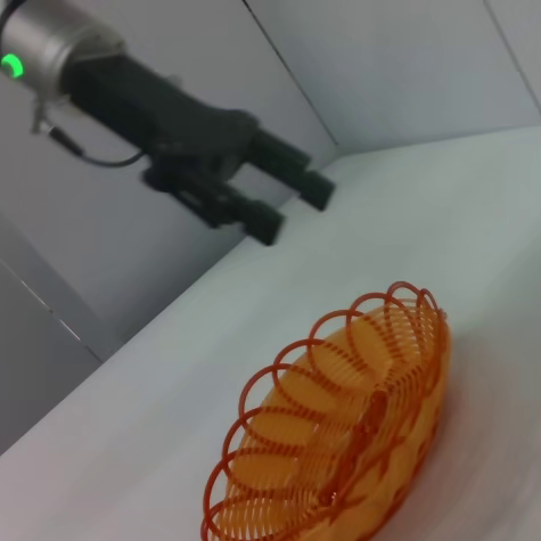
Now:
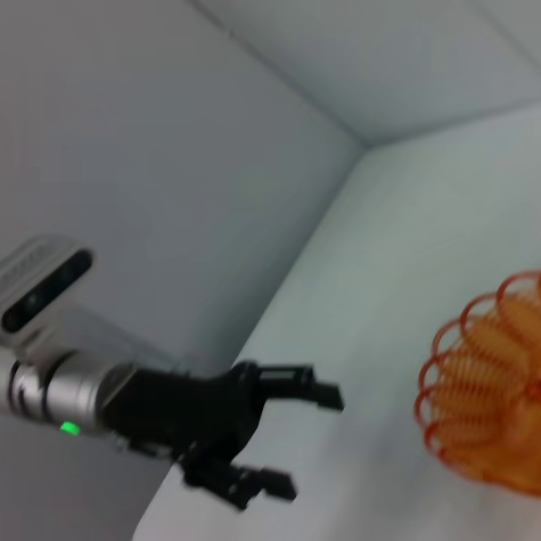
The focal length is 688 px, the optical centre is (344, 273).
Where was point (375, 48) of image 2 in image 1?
[382, 37]
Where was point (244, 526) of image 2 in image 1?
[121, 452]
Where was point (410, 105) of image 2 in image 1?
[399, 106]
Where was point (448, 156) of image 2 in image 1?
[422, 161]
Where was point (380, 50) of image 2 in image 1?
[387, 40]
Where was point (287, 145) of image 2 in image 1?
[270, 123]
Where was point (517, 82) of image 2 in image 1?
[506, 97]
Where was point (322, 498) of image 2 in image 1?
[213, 429]
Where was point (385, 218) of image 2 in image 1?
[347, 205]
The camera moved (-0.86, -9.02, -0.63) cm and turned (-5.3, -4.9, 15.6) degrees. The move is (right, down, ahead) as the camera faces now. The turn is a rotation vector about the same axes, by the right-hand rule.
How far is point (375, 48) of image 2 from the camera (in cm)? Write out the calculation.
In image 1: (382, 37)
Lens distortion: small
Without the rotation = (382, 37) rotated by (5.3, 4.9, -15.6) degrees = (367, -47)
Parallax in y = -47 - 48 = -95 px
Pixels from centre = -47 - 273 = -320 px
Depth = (focal length · move down - pixels from centre · move ahead) / parallax = (688 · (-9.02) - (-320) · (-0.63)) / (-95) = (-6205.76 - 201.6) / (-95) = -6407.36 / (-95) = 67.4 cm
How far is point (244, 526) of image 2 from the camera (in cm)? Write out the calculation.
In image 1: (121, 452)
Lens distortion: small
Without the rotation = (121, 452) rotated by (5.3, 4.9, -15.6) degrees = (233, 426)
Parallax in y = 426 - 526 = -100 px
Pixels from centre = 426 - 273 = 153 px
Depth = (focal length · move down - pixels from centre · move ahead) / parallax = (688 · (-9.02) - 153 · (-0.63)) / (-100) = (-6205.76 - (-96.39)) / (-100) = -6109.37 / (-100) = 61.1 cm
